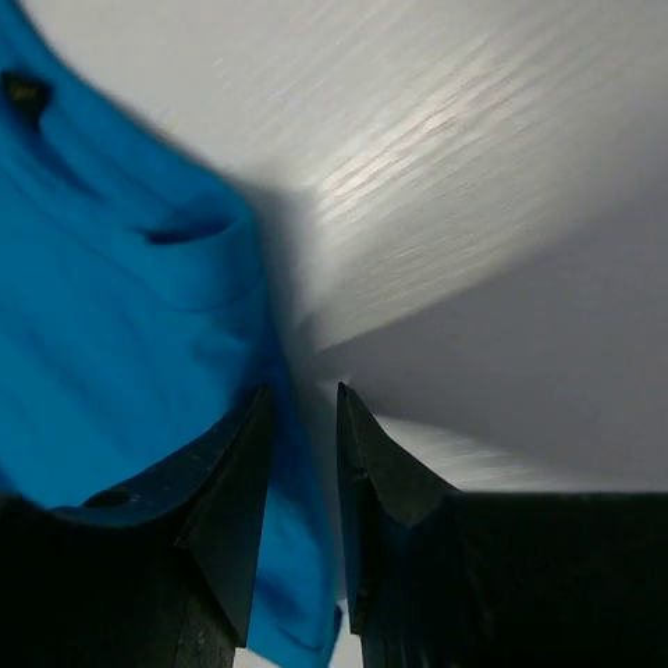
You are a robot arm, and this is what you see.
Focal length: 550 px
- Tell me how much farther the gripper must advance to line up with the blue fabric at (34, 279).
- 6.7 cm
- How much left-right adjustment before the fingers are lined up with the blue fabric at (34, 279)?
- left by 10.6 cm
